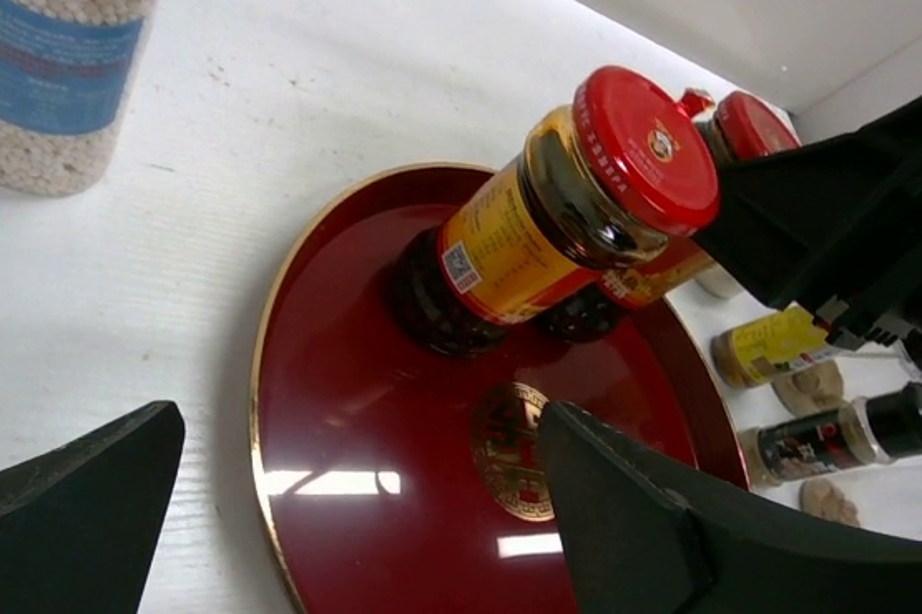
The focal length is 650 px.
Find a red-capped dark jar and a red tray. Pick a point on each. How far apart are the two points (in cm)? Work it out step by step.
Red-capped dark jar: at (613, 173), depth ≈ 20.5 cm
Red tray: at (402, 493), depth ≈ 27.6 cm
Offset across the image ≈ 13.4 cm
Depth offset = 27.6 − 20.5 = 7.1 cm
Total distance = √(offset across the image² + depth offset²) = √(13.4² + 7.1²) = 15.2 cm
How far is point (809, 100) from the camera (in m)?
0.767
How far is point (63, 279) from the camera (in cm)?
23.9
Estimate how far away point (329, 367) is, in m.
0.281
